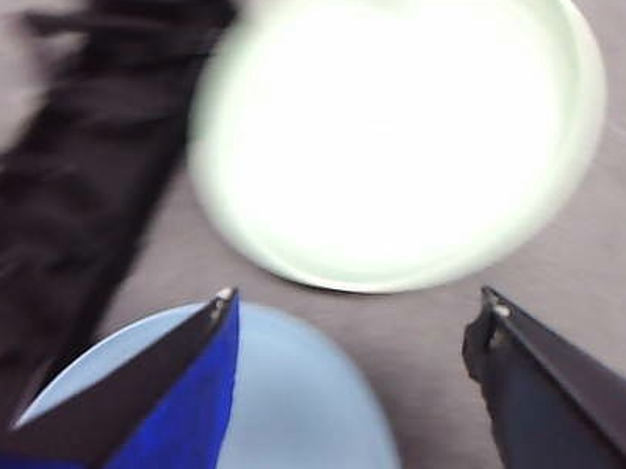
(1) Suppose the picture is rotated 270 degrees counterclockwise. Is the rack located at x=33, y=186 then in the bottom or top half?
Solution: Top.
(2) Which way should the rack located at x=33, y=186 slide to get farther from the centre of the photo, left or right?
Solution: Left.
